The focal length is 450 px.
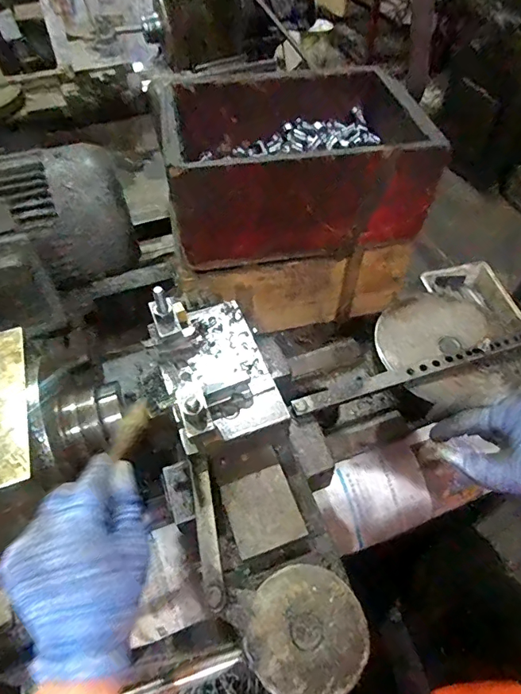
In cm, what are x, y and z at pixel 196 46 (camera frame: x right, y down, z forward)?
(-15.2, -71.3, 105.6)

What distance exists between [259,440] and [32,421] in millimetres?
233

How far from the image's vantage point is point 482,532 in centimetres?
62.4

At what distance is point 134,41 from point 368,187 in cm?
99.0

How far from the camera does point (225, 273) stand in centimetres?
65.2

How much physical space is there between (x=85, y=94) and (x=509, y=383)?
107.5 cm

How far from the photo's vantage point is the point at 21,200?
57.5 cm

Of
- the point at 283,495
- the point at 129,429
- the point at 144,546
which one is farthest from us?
the point at 283,495

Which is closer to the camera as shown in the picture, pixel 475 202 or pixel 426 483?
pixel 426 483

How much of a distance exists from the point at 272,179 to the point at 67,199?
0.275 meters

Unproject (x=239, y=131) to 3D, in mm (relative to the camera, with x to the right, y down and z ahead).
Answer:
(-34, -349, 720)

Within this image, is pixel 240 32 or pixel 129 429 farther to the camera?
pixel 240 32

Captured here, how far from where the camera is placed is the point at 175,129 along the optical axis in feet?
1.882

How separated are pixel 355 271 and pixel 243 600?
1.570ft

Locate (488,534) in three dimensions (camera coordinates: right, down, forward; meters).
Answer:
(0.317, 0.262, 0.620)

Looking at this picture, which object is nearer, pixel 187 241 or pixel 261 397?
pixel 261 397

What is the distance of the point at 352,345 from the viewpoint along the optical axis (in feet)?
1.986

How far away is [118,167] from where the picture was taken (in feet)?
3.687

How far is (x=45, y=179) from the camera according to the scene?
0.585 metres

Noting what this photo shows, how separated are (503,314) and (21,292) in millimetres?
755

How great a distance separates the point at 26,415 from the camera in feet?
1.180

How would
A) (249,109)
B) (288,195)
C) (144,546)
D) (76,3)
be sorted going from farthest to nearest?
(76,3) → (249,109) → (288,195) → (144,546)

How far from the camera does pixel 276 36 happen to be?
1.108 meters
